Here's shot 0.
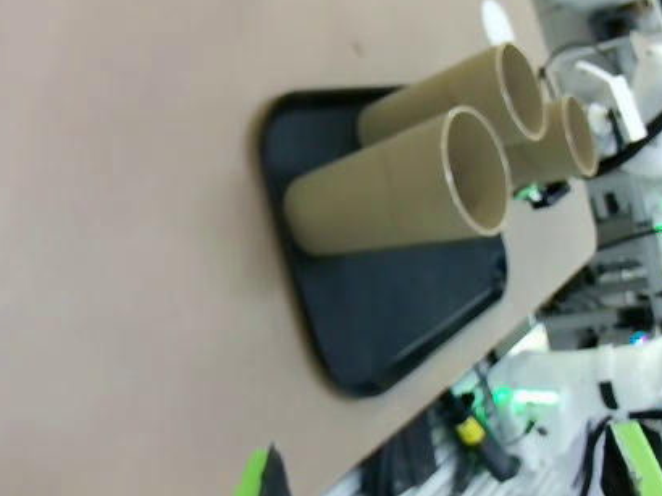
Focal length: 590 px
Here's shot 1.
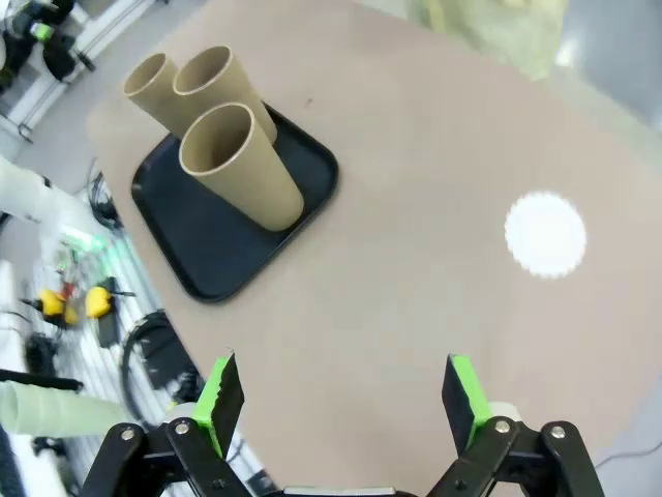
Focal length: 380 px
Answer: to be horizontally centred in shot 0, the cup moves left.
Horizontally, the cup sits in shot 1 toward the left.
